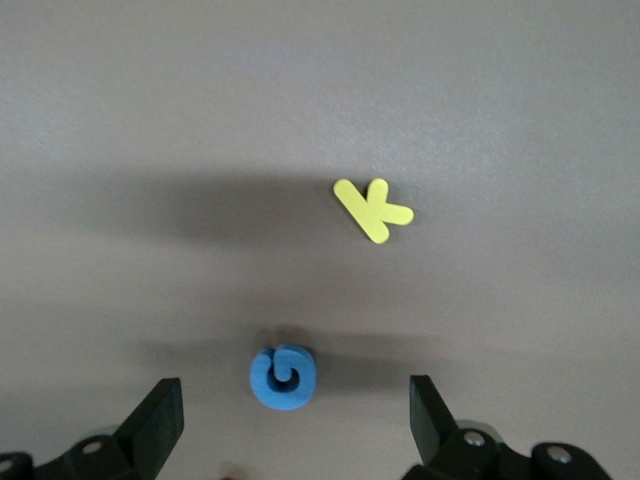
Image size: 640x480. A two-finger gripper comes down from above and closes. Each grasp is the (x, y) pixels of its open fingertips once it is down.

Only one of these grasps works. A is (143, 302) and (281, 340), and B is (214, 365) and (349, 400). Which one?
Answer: B

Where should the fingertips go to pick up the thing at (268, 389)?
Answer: [[230, 362], [337, 387]]

